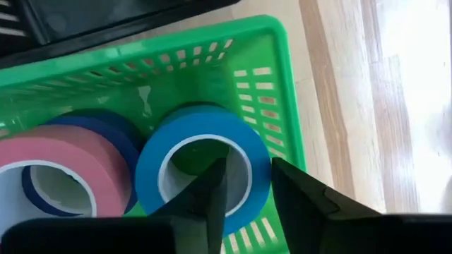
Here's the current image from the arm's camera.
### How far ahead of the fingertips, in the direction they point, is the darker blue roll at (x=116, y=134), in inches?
Close to 0.2 in.

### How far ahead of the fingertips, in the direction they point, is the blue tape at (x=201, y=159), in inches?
Close to 1.5 in.

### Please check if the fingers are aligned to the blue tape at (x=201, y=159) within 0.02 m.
nope

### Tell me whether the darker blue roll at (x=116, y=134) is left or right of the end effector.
The answer is left.

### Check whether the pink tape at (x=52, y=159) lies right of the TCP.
nope

